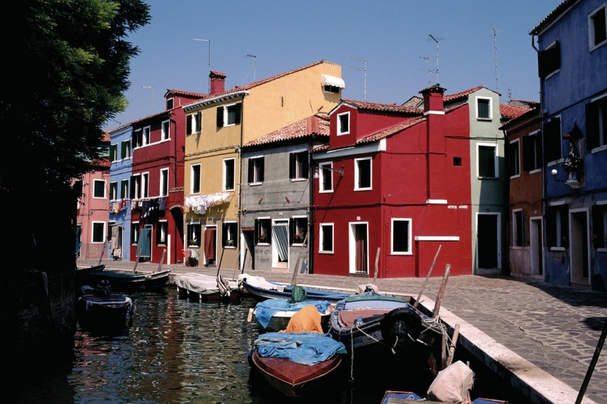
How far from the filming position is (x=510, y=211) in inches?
948

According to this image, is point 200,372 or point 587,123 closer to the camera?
point 200,372

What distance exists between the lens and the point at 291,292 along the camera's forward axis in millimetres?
18703

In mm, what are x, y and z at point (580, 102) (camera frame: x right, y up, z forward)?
(8296, 2981, 17219)

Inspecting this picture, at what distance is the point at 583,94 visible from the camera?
56.0ft

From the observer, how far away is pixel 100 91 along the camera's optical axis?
17672 millimetres

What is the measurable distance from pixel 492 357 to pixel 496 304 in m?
6.21

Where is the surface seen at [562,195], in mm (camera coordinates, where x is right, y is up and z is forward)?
(8299, 205, 18391)

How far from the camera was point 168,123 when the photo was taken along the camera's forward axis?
36.1 meters

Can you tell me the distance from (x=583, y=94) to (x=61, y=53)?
14.6 meters

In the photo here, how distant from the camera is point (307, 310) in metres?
12.5

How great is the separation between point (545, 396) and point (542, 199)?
14.6 metres

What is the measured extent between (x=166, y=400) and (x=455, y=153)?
18.6 meters

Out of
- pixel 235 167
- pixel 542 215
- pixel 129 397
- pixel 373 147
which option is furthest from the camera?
pixel 235 167

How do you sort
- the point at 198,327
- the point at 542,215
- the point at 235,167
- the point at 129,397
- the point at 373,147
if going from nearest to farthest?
the point at 129,397 → the point at 198,327 → the point at 542,215 → the point at 373,147 → the point at 235,167

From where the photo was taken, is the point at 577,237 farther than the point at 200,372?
Yes

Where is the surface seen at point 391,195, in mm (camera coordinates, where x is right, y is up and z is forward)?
(3674, 267, 23984)

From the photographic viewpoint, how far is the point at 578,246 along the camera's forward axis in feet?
58.4

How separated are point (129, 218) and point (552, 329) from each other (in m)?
33.6

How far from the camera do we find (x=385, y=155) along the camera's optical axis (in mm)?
23938

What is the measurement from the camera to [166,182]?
120ft

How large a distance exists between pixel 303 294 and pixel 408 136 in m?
10.1

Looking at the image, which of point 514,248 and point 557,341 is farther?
point 514,248
